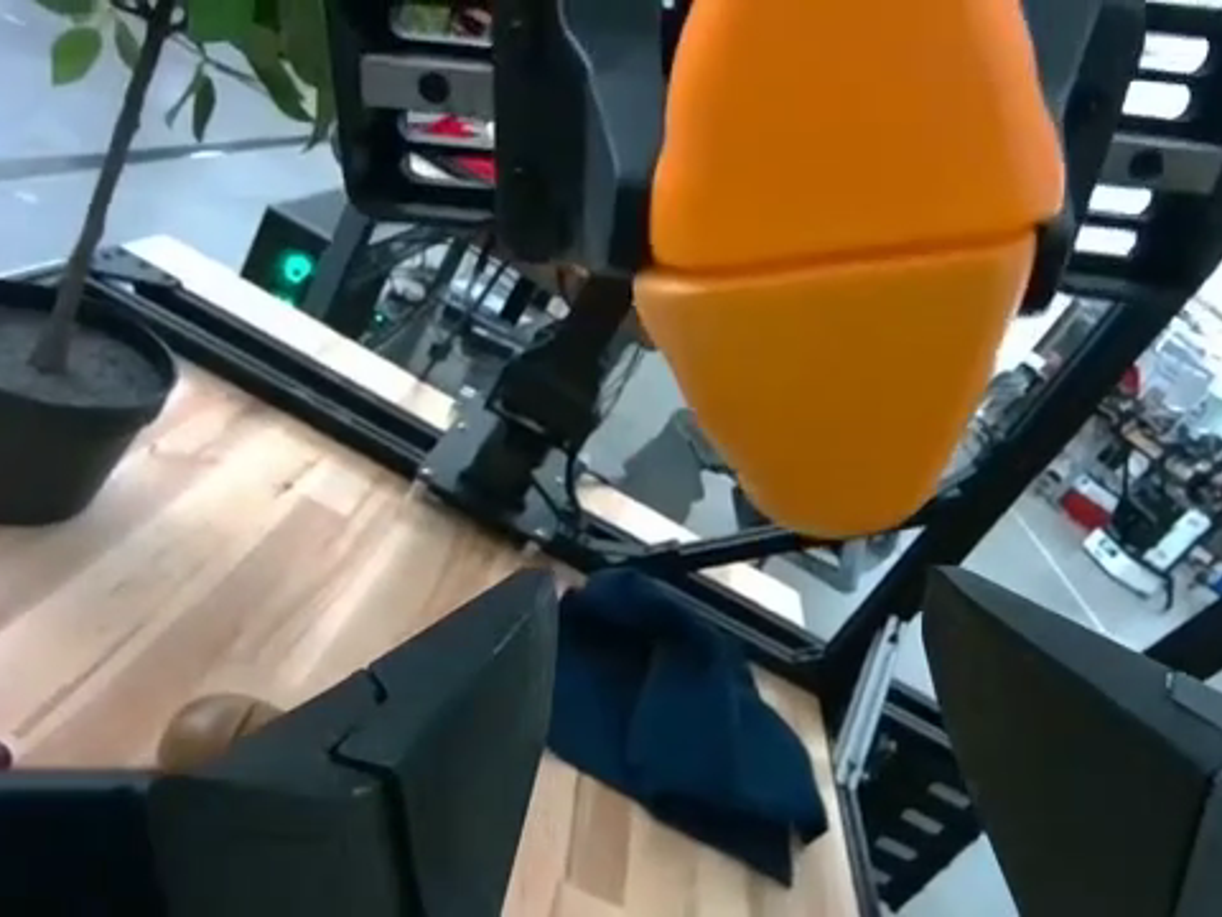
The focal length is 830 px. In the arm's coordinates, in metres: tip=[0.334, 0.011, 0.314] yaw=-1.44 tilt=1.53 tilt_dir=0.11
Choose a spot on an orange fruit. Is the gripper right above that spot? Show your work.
Orange fruit: at (854, 255)
Spot straight below the gripper: (758, 609)
Error right in the image ≈ -0.017 m (measured in the arm's xy plane; from this camera angle, the point appears right of the landing spot)
Error up in the image ≈ -0.004 m
Image right, in the arm's axes = (cos(yaw), sin(yaw)) = (cos(-1.44), sin(-1.44)) = (0.130, -0.991)
Image up, in the arm's axes = (-sin(yaw), cos(yaw)) = (0.991, 0.130)
Move = error right · image right + error up · image up = -0.017 · (0.130, -0.991) + (-0.004) · (0.991, 0.130) = (-0.006, 0.016) m
New position = tip + move = (0.334, 0.011) + (-0.006, 0.016) = (0.328, 0.027) m
Distance to move = √((-0.006)² + 0.016²) = 0.017 m
Lined up (within 0.02 m)? 0.017 < 0.02, so yes
